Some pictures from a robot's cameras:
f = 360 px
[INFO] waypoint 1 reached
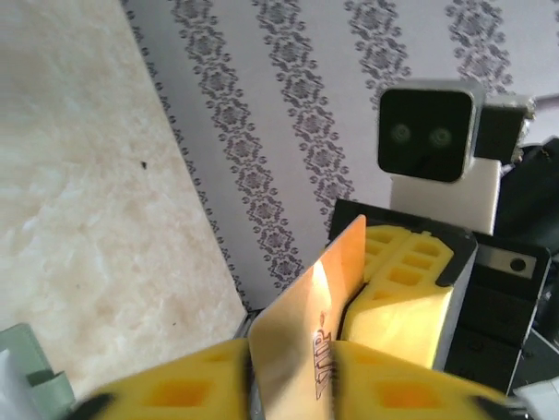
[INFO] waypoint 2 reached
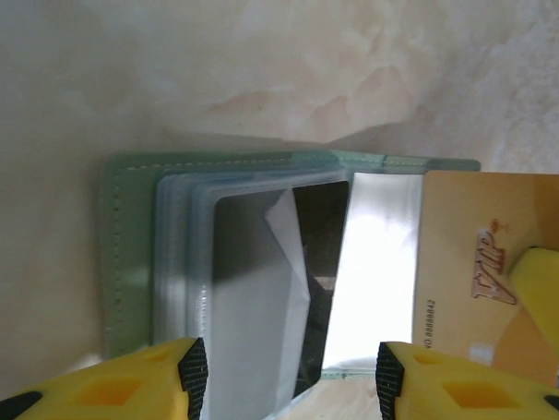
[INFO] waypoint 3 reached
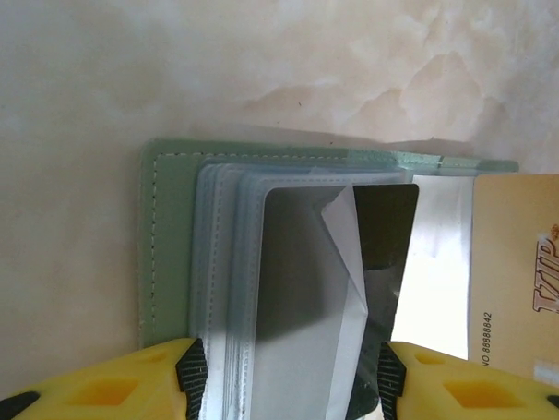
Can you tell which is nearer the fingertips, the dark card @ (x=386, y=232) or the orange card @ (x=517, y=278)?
dark card
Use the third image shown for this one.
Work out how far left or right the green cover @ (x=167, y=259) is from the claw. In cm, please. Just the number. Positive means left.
3
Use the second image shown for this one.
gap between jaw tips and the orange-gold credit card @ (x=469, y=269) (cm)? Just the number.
9
